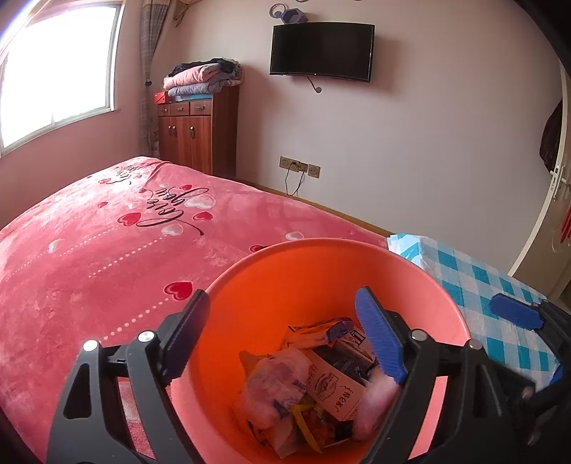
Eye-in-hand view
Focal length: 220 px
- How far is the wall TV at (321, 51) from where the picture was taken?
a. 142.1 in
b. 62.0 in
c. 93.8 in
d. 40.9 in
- d. 40.9 in
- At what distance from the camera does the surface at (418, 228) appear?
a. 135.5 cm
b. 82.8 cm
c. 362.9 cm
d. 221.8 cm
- a. 135.5 cm
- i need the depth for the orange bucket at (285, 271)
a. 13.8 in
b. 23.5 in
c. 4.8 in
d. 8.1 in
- d. 8.1 in
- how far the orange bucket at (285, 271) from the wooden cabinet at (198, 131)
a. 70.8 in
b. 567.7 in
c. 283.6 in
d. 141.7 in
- a. 70.8 in
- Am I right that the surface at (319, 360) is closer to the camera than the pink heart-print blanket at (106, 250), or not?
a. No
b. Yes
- b. Yes
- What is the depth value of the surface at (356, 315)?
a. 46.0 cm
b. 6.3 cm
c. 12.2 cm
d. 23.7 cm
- d. 23.7 cm
